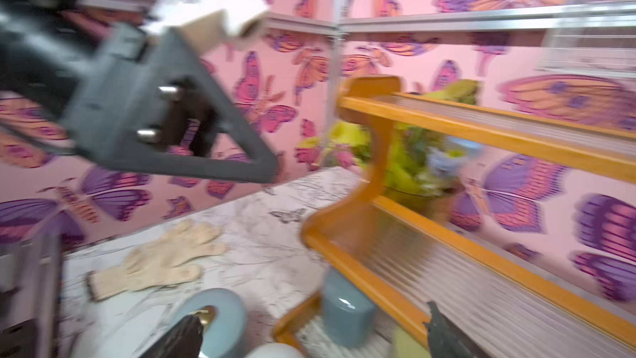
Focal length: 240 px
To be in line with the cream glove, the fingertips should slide 0.28 m left.
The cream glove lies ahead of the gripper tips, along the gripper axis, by 0.27 m.
